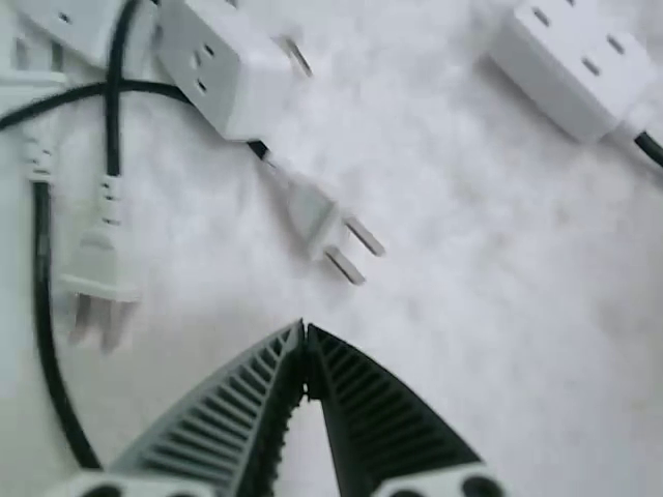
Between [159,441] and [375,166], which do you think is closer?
[159,441]

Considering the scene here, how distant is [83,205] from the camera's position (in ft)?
0.521

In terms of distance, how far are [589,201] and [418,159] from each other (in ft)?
0.183

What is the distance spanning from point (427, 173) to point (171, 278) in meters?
0.090

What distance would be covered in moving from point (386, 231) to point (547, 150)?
0.059 meters

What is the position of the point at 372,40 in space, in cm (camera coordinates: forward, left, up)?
(16.4, -1.8, 7.1)

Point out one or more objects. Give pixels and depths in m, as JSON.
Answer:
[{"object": "white table", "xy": [497, 260], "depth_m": 0.148}, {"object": "white two-prong plug", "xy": [316, 220], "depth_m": 0.137}]

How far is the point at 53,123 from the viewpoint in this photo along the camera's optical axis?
0.165 m

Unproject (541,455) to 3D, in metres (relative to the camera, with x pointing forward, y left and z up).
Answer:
(0.138, -0.064, -0.062)

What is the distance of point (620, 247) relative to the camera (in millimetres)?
147

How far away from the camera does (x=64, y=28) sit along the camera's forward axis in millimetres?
164

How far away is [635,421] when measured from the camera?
0.454 ft

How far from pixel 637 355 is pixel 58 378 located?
17.6cm

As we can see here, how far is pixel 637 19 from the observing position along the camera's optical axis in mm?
159

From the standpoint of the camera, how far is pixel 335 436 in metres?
0.097

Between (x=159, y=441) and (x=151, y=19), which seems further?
(x=151, y=19)

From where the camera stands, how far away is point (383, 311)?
0.147 m
